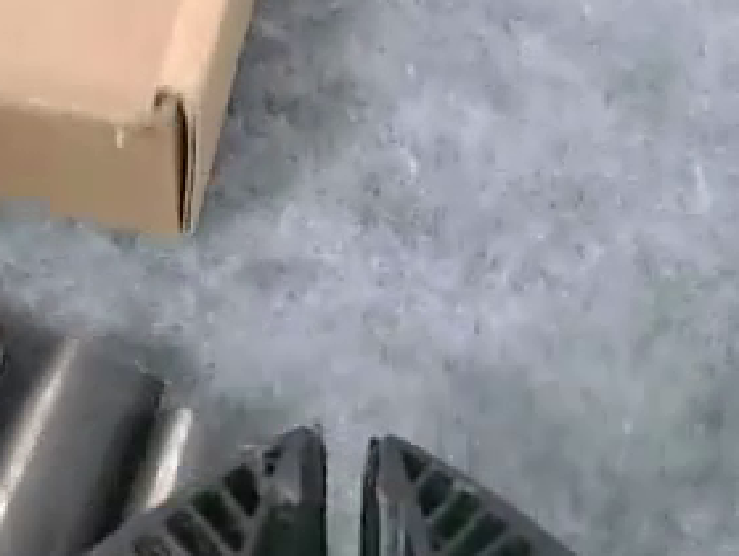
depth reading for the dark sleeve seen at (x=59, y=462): 156mm
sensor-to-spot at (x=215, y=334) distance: 181mm
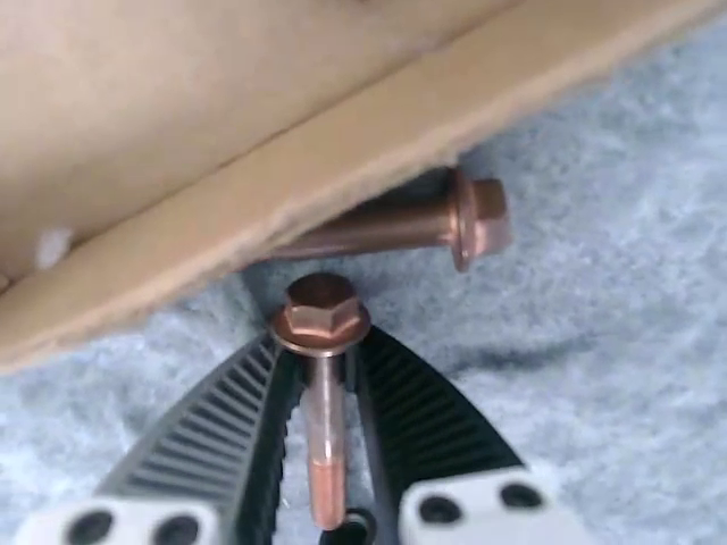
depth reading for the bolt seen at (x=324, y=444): 121mm
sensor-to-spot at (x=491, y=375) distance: 121mm
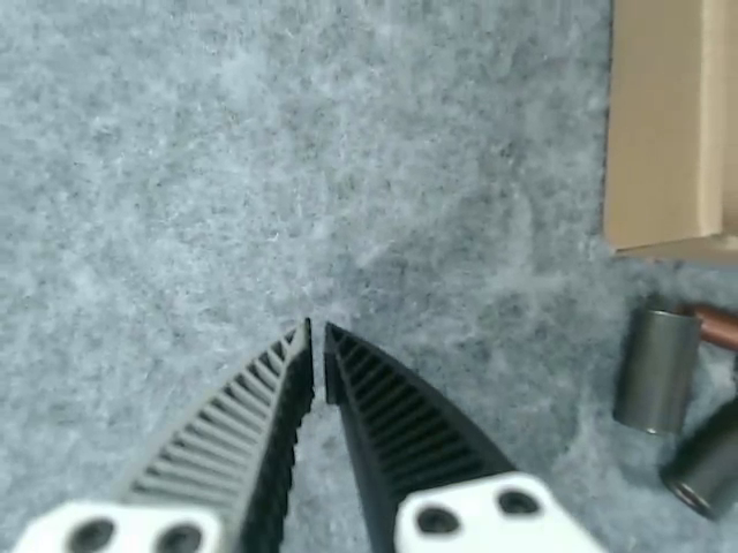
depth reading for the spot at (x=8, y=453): 137mm
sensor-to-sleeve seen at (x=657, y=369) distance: 141mm
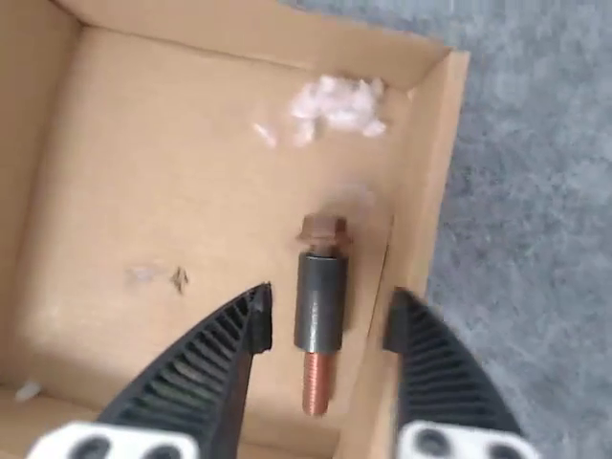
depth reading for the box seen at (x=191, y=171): 194mm
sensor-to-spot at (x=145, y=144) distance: 196mm
